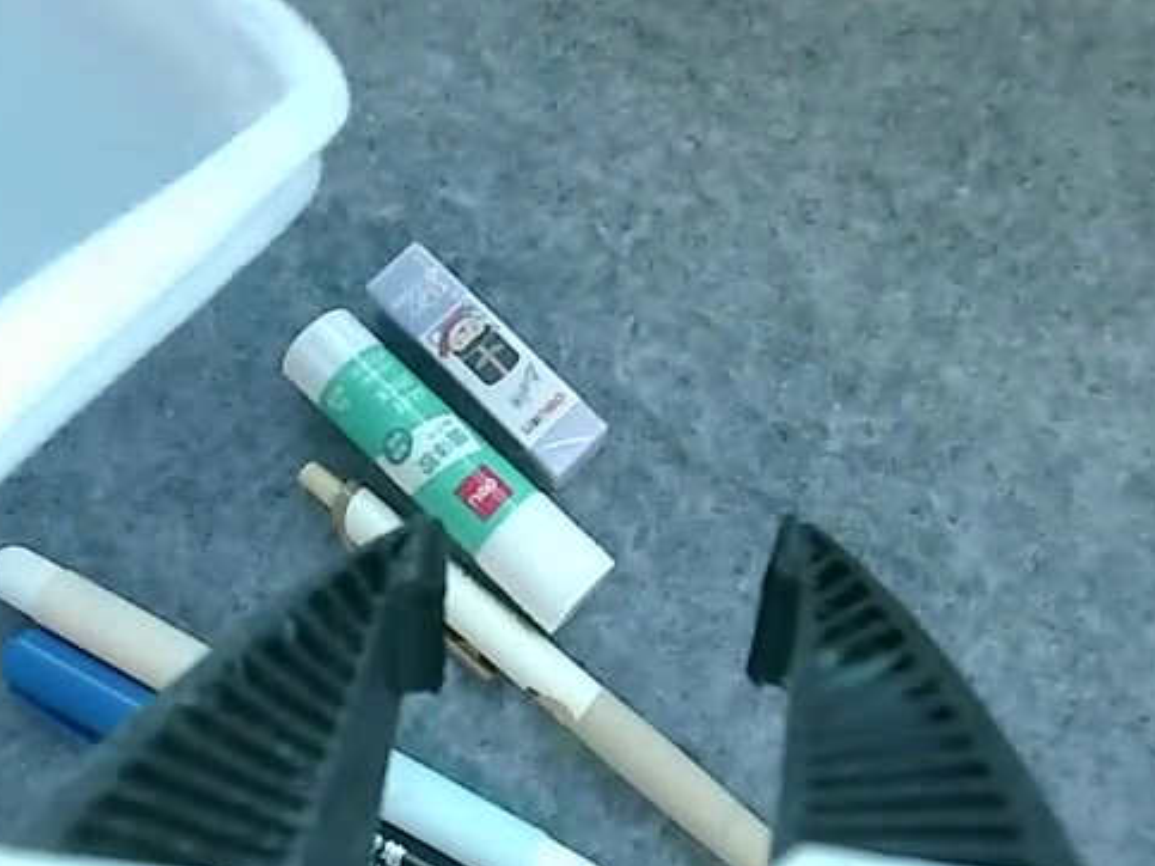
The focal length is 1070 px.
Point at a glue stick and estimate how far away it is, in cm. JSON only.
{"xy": [517, 534], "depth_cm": 21.5}
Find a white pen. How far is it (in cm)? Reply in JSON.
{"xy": [646, 759], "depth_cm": 20.9}
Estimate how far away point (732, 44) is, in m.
0.270
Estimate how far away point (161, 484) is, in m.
0.239
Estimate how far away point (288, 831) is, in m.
0.083
